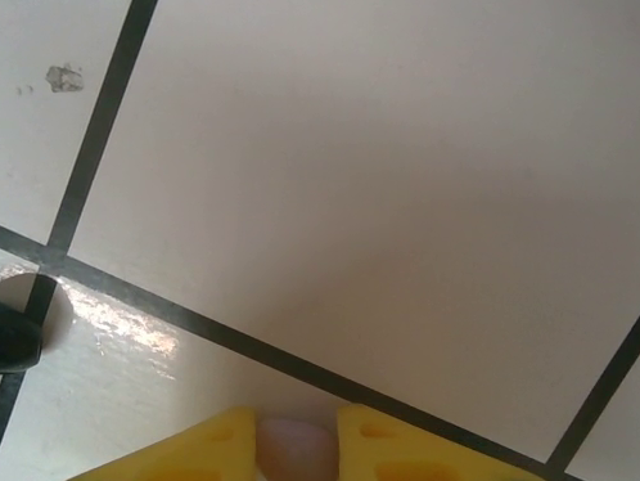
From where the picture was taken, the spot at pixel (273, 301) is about 8.9 cm away.
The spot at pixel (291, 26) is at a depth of 8.0 cm.
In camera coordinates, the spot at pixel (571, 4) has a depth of 8.0 cm.
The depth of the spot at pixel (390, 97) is 8.3 cm.
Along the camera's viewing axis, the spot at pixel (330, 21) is 8.0 cm out.
